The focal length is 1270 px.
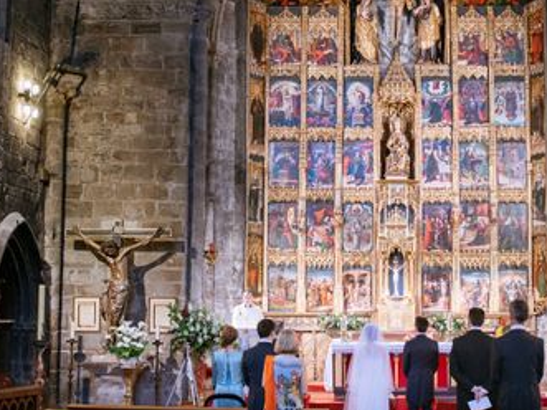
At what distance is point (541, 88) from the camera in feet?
91.0

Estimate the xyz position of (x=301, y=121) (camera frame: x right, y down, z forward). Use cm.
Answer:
(63, -188, 2862)

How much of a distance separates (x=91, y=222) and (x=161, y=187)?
4.32ft

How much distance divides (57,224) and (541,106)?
1142 centimetres

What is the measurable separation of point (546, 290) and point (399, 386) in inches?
180

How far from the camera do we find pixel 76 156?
880 inches

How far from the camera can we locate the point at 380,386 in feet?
52.6

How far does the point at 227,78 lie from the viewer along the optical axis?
2735cm

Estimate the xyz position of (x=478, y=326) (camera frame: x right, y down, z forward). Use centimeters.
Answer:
(210, 125, 1295)

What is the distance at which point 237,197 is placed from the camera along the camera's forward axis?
1092 inches

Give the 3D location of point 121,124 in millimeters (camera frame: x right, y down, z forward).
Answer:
(-2658, -1411, 22438)

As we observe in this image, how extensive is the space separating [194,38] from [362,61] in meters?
7.17

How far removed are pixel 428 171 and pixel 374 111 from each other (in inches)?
72.2

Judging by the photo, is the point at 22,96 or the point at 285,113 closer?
the point at 22,96

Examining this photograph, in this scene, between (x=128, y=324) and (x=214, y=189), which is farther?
(x=214, y=189)

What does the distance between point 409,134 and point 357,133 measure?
1.17 metres

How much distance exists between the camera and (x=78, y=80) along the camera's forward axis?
2217 cm

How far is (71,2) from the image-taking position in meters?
22.5

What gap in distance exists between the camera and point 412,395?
51.9ft

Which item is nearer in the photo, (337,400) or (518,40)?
(337,400)

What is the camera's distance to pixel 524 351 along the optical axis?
11.5m
